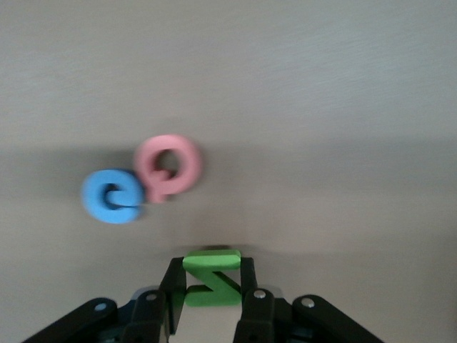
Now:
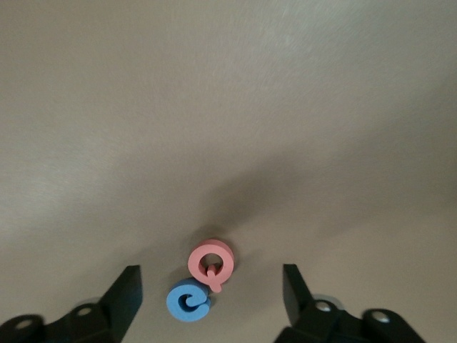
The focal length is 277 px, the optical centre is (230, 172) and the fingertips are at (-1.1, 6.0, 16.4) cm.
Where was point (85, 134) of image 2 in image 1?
out of view
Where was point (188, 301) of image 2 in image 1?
[112, 195]
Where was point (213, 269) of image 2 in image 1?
[164, 173]
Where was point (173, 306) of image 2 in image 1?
[89, 190]
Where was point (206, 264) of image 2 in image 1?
[159, 165]
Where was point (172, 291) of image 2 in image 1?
[99, 172]
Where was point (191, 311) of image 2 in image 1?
[110, 209]
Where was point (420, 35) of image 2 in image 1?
out of view
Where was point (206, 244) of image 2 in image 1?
[175, 135]
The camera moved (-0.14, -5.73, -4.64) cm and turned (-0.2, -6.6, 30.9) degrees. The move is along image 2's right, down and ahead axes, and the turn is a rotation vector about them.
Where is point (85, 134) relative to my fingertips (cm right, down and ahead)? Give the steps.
In image 1: out of view, so can't triangulate
Estimated depth ≈ 19.0 cm
Right of the camera = (x - centre x) × depth / focal length = (85 - 230) × 19.0 / 277 = -9.9 cm
Down from the camera = (y - centre y) × depth / focal length = (134 - 172) × 19.0 / 277 = -2.6 cm
From the fingertips = (right, down, depth) - fingertips = (-9.9, -2.6, 19.0) - (-1.1, 6.0, 16.4) = (-8.8, -8.6, 2.6) cm
Is that point where the fingertips would close? no
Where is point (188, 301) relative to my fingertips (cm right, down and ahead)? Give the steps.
In image 1: (112, 195)
Lens distortion: small
Without the rotation = (112, 195) rotated by (0.2, 6.6, -30.9) degrees = (174, 240)
Disparity in y = 240 - 301 = -61 px
Pixels from centre = 240 - 172 = 68 px
Depth = (focal length × move down - pixels from centre × move ahead) / disparity = (277 × (-5.73) - 68 × (-4.64)) / (-61) = (-1587.21 - (-315.52)) / (-61) = -1271.69 / (-61) = 20.8 cm
Right of the camera = (x - centre x) × depth / focal length = (188 - 230) × 20.8 / 277 = -3.2 cm
Down from the camera = (y - centre y) × depth / focal length = (301 - 172) × 20.8 / 277 = 9.7 cm
From the fingertips = (right, down, depth) - fingertips = (-3.2, 9.7, 20.8) - (-1.1, 6.0, 16.4) = (-2.1, 3.7, 4.4) cm
Is that point where the fingertips would close? no
